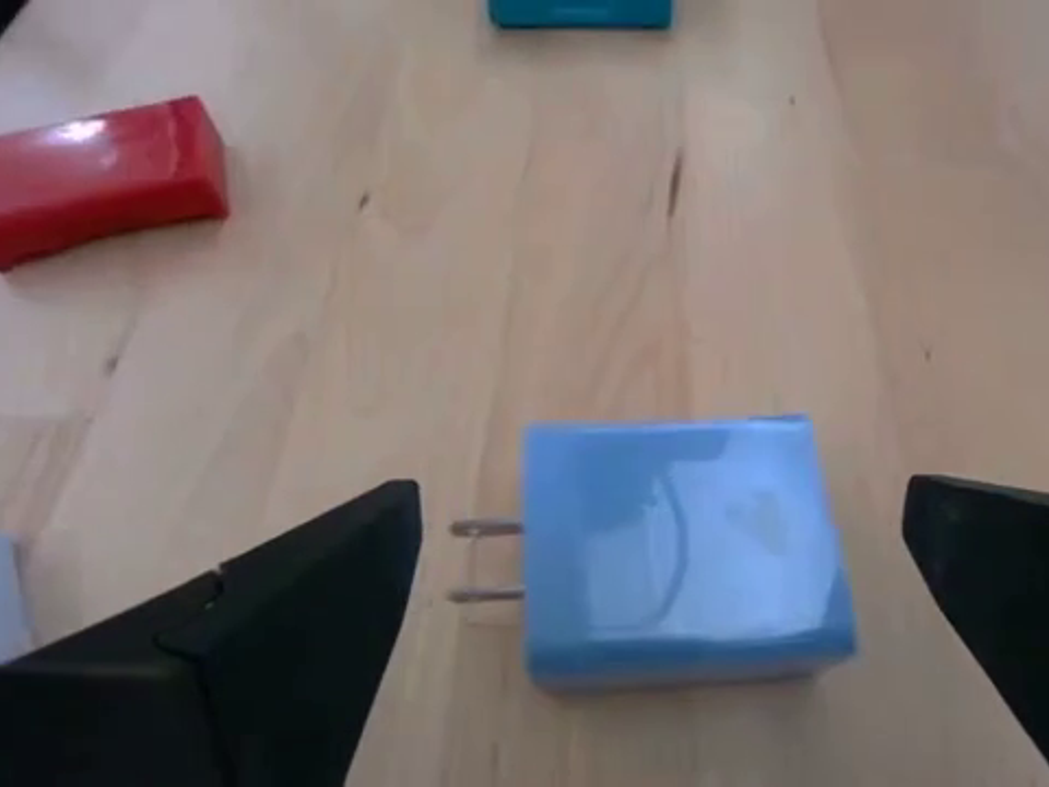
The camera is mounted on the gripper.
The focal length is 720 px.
<question>Before I pick it up, is the pale-blue block at (687, 545) wider than 4 cm? (Y/N)</question>
<answer>Y</answer>
<question>How far does the pale-blue block at (687, 545) lie from the point of view of this shot?</question>
<answer>Approx. 12.3 cm</answer>
